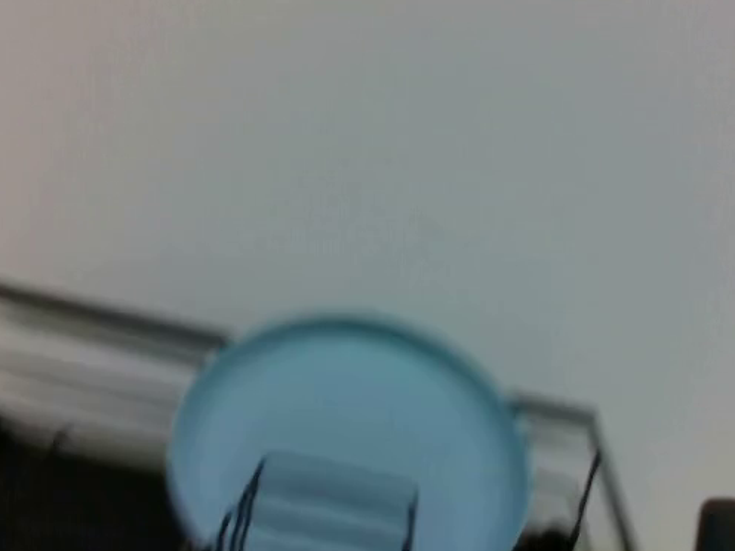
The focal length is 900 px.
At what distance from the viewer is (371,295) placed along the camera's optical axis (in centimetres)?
54.9

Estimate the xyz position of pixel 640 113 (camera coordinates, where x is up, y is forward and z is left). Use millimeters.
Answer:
(88, 492, -149)

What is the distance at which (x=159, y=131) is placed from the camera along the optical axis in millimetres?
531

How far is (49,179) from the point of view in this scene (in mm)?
550

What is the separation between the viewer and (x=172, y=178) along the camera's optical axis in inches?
21.24

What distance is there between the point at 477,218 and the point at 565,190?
2.06 inches

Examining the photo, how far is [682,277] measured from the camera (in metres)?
0.525

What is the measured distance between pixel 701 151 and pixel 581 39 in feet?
0.304

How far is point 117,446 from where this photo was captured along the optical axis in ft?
1.638

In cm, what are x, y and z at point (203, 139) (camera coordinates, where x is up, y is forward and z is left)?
(7.8, 52.8, 9.4)

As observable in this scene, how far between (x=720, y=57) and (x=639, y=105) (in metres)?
0.047

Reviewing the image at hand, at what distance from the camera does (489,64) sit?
491 millimetres

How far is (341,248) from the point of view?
540mm

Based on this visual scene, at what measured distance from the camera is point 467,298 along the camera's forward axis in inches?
21.36

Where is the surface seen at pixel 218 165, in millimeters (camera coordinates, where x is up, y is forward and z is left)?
(64, 532, 86)

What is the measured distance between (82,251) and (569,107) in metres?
0.303

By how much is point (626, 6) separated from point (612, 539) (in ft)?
0.976

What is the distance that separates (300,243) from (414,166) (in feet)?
0.275
